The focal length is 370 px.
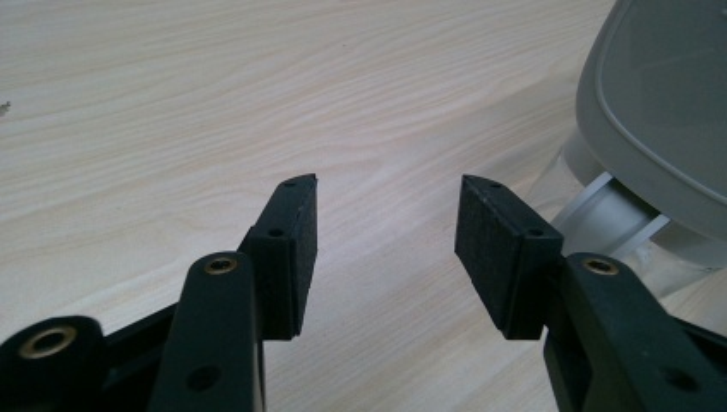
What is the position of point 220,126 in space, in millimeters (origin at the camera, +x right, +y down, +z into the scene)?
(-93, -52, 240)

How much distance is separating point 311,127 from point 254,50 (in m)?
0.097

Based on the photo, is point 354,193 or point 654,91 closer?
point 654,91

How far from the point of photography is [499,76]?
307mm

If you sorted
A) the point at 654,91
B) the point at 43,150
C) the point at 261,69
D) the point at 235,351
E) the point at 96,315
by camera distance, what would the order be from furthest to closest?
the point at 261,69, the point at 43,150, the point at 96,315, the point at 654,91, the point at 235,351

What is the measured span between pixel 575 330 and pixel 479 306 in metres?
0.123

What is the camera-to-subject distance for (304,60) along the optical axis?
0.954 feet

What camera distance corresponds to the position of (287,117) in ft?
0.826

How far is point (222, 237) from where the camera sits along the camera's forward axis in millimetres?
193

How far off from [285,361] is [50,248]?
0.129m

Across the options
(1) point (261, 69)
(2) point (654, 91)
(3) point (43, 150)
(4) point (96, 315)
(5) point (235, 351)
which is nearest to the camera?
(5) point (235, 351)

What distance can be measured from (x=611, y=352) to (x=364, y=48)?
0.299 m

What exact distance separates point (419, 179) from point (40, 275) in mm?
200

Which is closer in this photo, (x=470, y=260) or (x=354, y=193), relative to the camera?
(x=470, y=260)

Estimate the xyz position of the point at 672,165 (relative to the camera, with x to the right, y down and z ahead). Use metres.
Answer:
(0.085, -0.011, 0.102)

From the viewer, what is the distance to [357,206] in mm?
214

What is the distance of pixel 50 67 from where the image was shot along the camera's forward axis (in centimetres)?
25.6

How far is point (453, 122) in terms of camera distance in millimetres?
267

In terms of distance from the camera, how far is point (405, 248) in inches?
7.94

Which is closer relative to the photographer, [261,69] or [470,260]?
[470,260]

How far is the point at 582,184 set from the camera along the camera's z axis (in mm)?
144

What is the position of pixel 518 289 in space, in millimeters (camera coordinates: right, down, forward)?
(35, 18, 83)

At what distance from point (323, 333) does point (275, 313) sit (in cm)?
9.5
